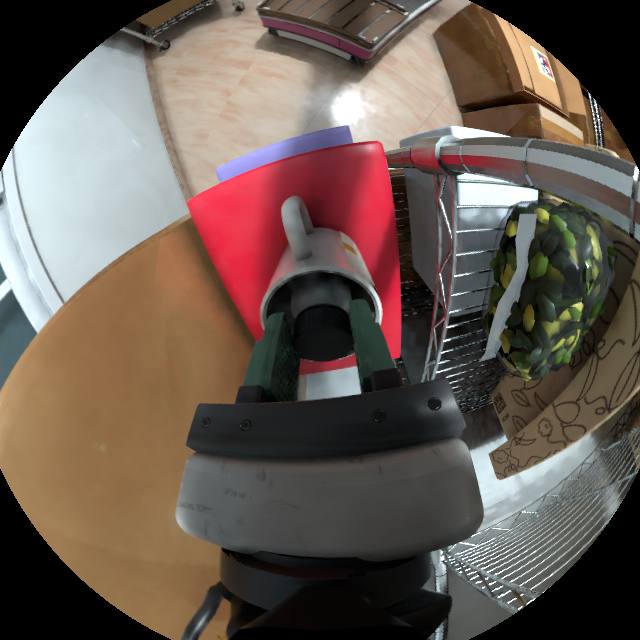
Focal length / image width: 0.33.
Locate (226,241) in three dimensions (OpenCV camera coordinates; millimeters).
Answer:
(-96, -80, 193)

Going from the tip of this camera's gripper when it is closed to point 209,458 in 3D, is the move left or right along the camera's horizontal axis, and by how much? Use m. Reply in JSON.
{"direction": "left", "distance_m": 0.038}

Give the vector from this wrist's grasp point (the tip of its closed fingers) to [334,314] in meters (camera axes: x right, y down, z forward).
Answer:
(0.007, -0.010, -0.008)

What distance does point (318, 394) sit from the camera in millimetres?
571

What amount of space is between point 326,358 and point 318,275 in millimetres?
56

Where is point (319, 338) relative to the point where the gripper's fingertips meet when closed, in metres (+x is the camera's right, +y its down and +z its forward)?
(-0.002, 0.004, -0.009)

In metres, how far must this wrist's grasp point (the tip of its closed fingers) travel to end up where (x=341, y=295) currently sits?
0.026

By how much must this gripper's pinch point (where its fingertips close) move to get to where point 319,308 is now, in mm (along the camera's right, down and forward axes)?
(-2, -13, -6)

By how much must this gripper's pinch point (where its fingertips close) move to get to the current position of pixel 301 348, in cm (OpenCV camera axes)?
(-1.3, 1.1, -0.2)

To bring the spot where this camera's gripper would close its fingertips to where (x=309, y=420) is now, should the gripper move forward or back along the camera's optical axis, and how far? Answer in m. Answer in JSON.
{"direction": "back", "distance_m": 0.071}

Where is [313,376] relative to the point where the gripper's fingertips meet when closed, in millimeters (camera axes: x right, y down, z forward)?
(-21, 163, 493)

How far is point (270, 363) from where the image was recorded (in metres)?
0.092

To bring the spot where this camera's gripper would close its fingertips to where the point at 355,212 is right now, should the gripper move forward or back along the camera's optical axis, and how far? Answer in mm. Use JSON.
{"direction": "forward", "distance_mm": 47}

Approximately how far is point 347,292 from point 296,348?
0.051 metres

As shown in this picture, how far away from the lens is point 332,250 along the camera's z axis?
13.4 cm

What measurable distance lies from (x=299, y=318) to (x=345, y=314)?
0.028 meters

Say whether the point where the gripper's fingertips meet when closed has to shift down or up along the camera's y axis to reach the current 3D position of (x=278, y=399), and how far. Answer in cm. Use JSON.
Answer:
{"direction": "down", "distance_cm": 2.9}

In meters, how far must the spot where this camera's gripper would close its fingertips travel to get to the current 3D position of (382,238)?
0.123

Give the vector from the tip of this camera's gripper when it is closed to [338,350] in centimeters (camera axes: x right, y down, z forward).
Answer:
(1.0, 1.3, 0.1)

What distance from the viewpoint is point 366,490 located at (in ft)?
0.132
